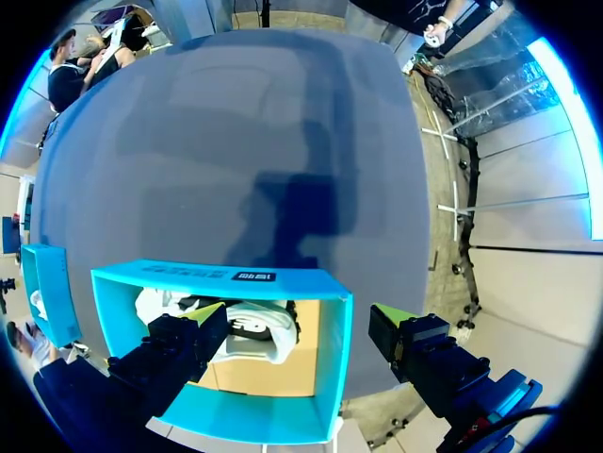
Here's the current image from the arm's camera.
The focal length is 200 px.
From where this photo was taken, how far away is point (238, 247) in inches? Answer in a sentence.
The distance between the lens and point (238, 247) is 12.8 in.
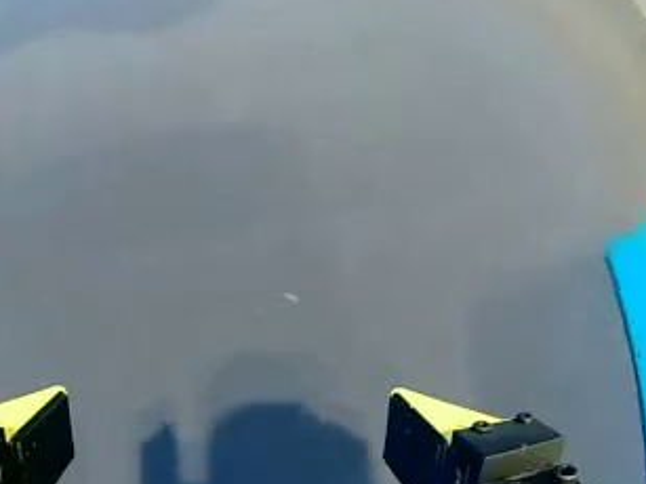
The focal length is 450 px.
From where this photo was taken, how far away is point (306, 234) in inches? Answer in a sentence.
The distance between the lens and point (306, 234) is 10.6 in.
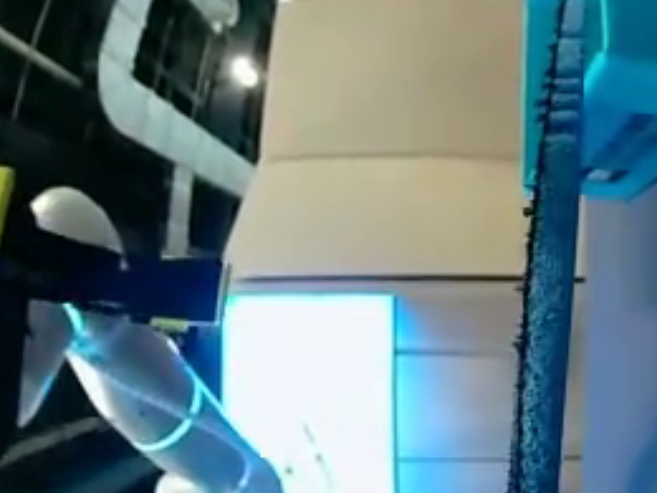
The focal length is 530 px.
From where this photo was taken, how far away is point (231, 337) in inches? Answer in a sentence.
The distance between the lens and point (231, 337) is 76.2 in.
